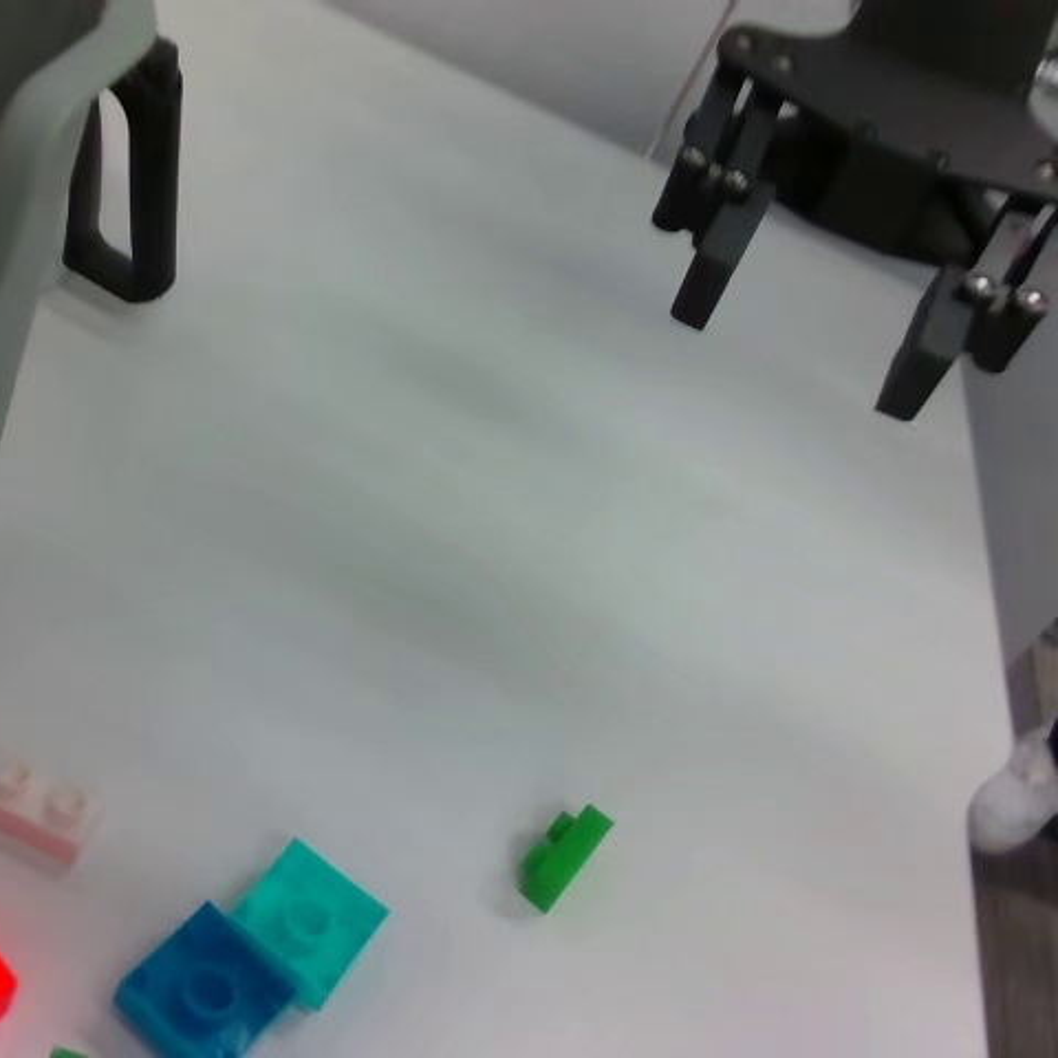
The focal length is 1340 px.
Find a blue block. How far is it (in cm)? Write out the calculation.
Pixel: (311, 920)
Edges: (256, 886), (351, 961)
Size in pixels = sqrt((351 - 256)^2 + (961 - 886)^2) = 121 px
Physical size: about 3.0 cm
Distance from the camera = focal length * physical size / size in pixels = 1340 * 3.0 / 121 = 33.2 cm
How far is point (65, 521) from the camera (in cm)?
42.6
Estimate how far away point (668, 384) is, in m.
0.619
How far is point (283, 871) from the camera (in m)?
0.350
